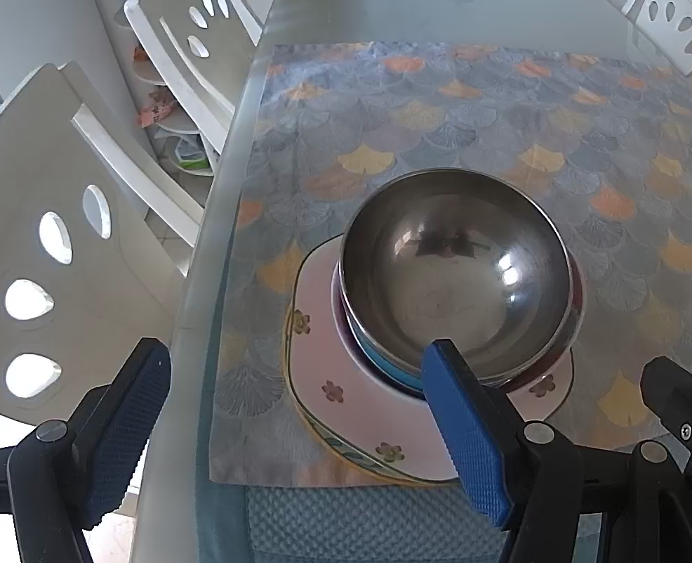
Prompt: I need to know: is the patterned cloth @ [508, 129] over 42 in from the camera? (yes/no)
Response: no

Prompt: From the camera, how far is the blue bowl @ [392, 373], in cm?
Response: 20 cm, roughly.

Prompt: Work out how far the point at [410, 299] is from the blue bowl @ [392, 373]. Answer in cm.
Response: Straight line: 5 cm.

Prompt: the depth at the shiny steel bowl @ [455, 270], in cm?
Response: The depth is 24 cm.

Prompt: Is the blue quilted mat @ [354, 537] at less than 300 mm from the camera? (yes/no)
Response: yes

